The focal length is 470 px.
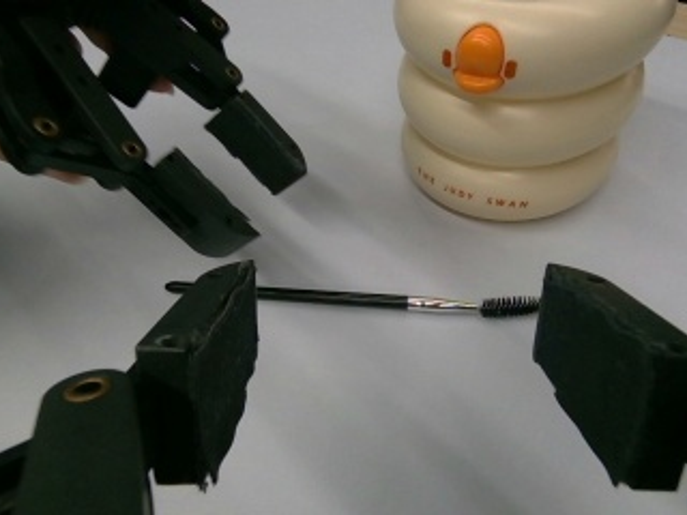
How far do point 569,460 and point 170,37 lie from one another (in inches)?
7.97

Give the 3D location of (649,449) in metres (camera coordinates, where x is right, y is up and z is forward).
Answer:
(0.046, -0.029, 0.068)

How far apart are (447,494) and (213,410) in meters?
0.109

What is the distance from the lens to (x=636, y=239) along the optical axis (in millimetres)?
202

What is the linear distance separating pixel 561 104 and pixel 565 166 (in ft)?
0.107

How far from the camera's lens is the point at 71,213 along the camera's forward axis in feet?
0.896

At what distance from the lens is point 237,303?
85 mm

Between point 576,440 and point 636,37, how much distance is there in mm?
137

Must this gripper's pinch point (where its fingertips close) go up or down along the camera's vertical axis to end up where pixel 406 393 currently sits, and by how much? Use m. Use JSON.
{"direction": "down", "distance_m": 0.045}

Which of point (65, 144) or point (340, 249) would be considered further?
point (340, 249)

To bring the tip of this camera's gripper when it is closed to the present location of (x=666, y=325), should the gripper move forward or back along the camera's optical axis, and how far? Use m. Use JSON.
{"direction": "back", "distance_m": 0.041}

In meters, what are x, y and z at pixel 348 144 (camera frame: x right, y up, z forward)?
(0.003, 0.066, 0.272)

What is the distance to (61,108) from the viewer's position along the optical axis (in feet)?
0.452

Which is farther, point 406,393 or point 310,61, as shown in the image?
point 310,61

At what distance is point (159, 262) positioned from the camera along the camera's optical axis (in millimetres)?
237

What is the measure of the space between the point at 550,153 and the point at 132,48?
16.4 centimetres

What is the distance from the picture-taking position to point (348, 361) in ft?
0.613

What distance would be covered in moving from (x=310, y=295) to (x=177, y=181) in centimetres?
8.0

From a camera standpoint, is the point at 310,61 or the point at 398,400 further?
the point at 310,61

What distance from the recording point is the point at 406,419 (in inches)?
6.64

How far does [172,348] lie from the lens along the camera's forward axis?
67 mm

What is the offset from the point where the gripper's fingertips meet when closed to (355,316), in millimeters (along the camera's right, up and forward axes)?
(-6, -19, 87)

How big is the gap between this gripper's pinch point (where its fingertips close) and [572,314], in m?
0.042

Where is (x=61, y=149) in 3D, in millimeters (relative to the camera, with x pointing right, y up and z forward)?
(-81, 31, 135)

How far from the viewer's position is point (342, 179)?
0.254 m

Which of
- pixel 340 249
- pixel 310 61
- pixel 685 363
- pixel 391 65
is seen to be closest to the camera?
pixel 685 363

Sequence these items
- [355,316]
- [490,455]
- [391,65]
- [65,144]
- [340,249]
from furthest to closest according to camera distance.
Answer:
1. [391,65]
2. [340,249]
3. [355,316]
4. [490,455]
5. [65,144]
